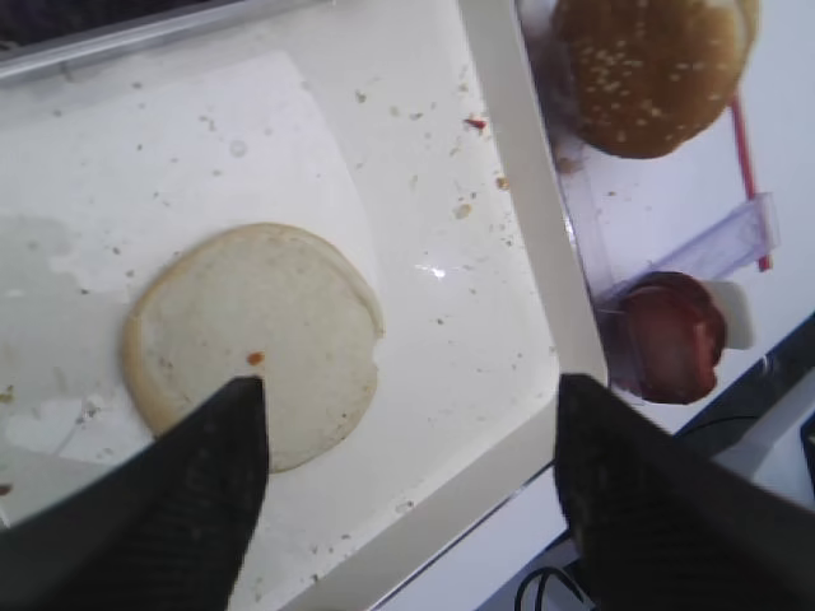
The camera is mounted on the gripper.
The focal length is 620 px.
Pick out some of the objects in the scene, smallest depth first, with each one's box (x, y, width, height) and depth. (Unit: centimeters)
1. round flat dough: [122, 224, 261, 248], 24.2 cm
2. white tray: [0, 0, 605, 610], 26.7 cm
3. dark red round object: [620, 272, 107, 133], 28.4 cm
4. red stick: [731, 94, 42, 178], 39.5 cm
5. clear plastic piece: [596, 193, 183, 111], 40.1 cm

